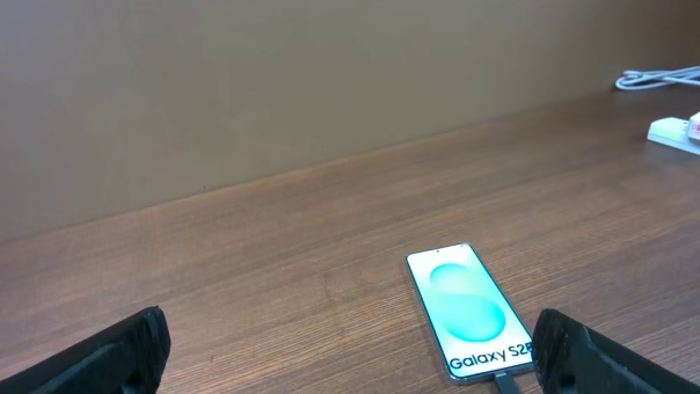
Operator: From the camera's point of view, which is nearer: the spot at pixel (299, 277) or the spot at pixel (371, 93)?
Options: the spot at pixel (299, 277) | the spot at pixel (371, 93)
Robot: the spot at pixel (299, 277)
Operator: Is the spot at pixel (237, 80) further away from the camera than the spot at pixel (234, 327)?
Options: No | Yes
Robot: Yes
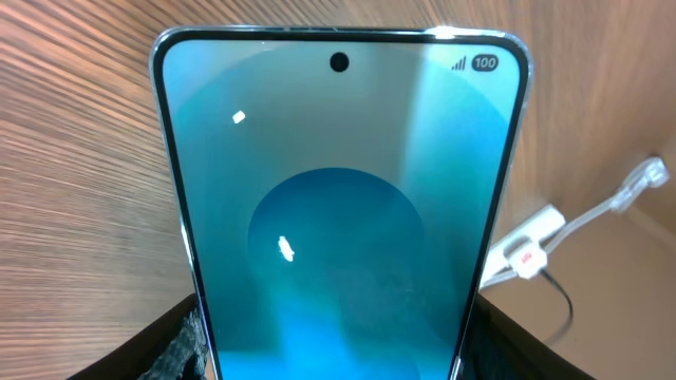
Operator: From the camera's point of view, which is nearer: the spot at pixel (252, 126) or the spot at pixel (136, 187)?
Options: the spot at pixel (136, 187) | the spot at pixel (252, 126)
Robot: the spot at pixel (252, 126)
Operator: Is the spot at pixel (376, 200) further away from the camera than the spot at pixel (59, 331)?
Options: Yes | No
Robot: No
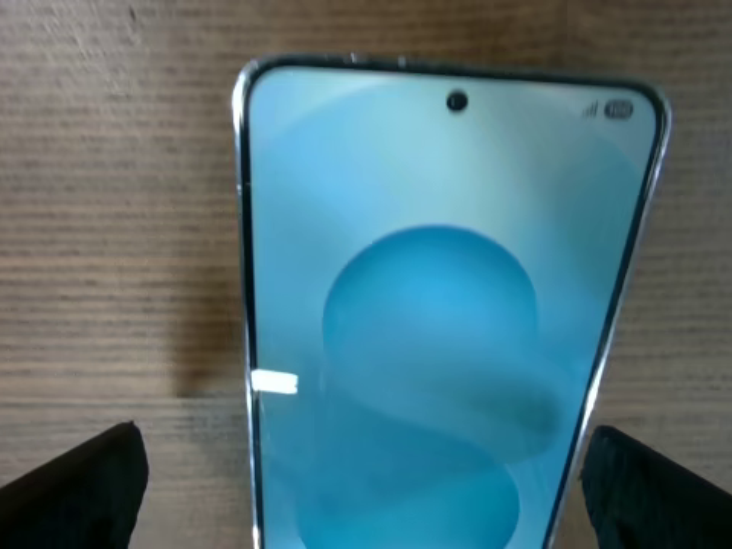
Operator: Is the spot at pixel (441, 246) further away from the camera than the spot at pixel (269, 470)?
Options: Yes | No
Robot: No
